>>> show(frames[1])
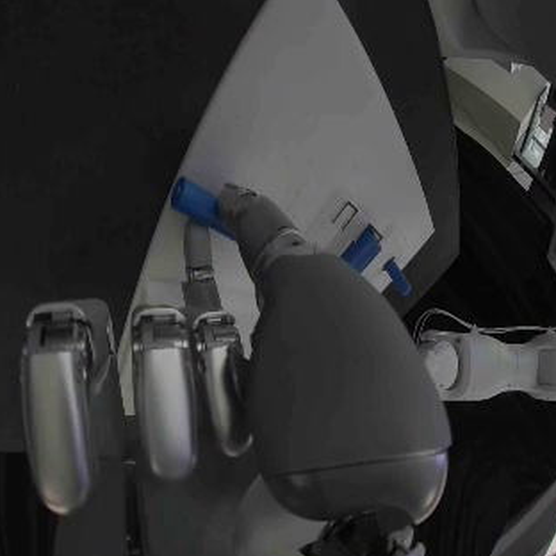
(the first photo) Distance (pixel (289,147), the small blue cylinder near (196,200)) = 6.0 centimetres
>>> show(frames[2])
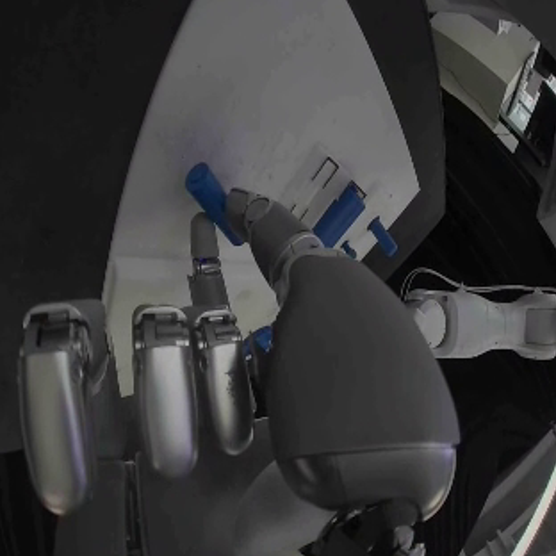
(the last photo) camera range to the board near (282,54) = 10.4 centimetres
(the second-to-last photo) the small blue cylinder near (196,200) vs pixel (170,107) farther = the small blue cylinder near (196,200)
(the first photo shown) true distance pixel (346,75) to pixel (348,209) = 8.2 centimetres
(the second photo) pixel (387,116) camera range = 18.4 centimetres
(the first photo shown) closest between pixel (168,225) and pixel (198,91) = pixel (198,91)
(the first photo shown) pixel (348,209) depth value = 18.3 centimetres
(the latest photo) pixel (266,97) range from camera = 11.6 centimetres
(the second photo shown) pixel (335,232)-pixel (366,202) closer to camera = pixel (335,232)
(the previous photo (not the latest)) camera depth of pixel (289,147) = 13.4 centimetres
